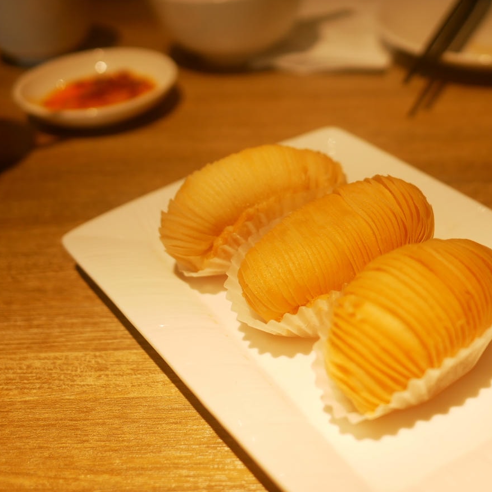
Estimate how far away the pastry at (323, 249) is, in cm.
28.9
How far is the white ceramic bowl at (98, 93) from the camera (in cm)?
45.1
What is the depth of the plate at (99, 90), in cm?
45.1
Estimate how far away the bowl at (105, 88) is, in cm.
45.1
